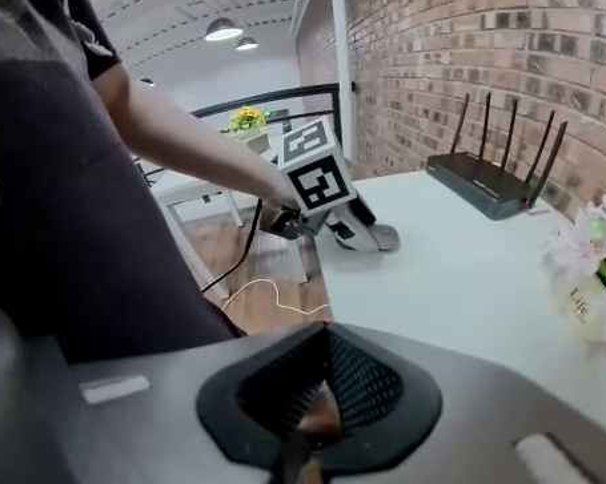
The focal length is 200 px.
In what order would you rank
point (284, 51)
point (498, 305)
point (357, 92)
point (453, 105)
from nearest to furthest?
point (498, 305) < point (453, 105) < point (357, 92) < point (284, 51)

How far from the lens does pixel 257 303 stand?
115.5 centimetres

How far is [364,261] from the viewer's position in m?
0.302

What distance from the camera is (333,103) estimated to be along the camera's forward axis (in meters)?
1.433

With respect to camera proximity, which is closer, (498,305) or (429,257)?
(498,305)

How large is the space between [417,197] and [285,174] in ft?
1.107

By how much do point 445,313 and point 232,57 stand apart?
17.873 feet

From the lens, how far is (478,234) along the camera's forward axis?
0.284m

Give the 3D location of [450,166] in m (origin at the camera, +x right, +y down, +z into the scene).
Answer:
(0.353, -0.178, 0.386)

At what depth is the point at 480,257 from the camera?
253 mm

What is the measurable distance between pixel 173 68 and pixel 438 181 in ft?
19.122

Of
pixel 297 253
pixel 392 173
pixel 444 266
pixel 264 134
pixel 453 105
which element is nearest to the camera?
pixel 444 266

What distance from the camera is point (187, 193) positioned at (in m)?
0.726

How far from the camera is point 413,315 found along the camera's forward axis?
0.733ft

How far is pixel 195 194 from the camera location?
0.734m

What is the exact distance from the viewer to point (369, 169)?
156.5 cm

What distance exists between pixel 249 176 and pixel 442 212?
0.365 m

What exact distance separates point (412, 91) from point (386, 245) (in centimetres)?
91.1

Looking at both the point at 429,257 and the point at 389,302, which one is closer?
the point at 389,302

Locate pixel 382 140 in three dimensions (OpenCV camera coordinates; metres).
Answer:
(0.526, -0.683, 1.177)

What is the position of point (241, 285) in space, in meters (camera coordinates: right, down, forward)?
(-0.394, 0.279, 1.280)

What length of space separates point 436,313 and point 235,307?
3.744 feet
